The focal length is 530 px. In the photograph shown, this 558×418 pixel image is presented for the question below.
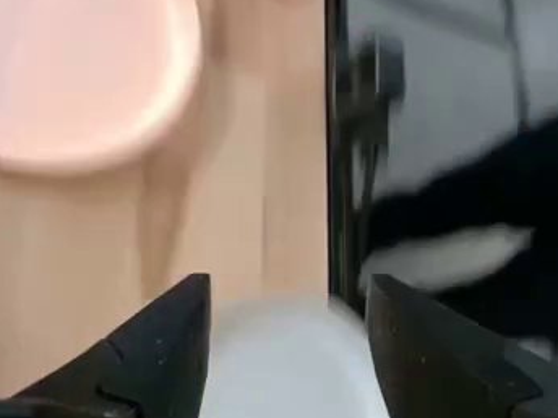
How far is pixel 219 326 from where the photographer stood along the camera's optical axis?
0.316 m

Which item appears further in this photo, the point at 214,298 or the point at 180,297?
the point at 214,298

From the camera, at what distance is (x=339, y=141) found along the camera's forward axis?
0.391m

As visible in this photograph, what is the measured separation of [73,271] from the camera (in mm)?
279

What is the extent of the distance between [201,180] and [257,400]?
5.49 inches

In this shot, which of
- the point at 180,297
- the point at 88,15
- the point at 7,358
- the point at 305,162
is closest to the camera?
the point at 180,297

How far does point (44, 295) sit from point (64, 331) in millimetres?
21

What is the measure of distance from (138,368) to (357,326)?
1.052 feet

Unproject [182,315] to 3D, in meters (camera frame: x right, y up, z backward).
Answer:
(-0.015, -0.017, -0.082)

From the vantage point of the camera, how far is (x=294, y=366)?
0.337 meters

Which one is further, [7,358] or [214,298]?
[214,298]

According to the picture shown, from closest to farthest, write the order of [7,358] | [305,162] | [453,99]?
[7,358] → [305,162] → [453,99]

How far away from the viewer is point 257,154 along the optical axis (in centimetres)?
35.7

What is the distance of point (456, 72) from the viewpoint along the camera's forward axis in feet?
6.177

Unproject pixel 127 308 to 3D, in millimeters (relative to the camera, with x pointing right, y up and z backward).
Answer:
(-85, -56, -290)

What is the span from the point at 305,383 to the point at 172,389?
0.931 feet

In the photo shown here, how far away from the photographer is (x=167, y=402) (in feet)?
0.223

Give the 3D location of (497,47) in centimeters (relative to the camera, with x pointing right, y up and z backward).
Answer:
(82.4, 61.3, -203.1)

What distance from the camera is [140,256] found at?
0.984ft

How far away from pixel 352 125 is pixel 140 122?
0.500 feet

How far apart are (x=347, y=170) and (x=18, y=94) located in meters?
0.226

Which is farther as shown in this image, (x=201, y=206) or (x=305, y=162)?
(x=305, y=162)

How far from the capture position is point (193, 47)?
343 mm
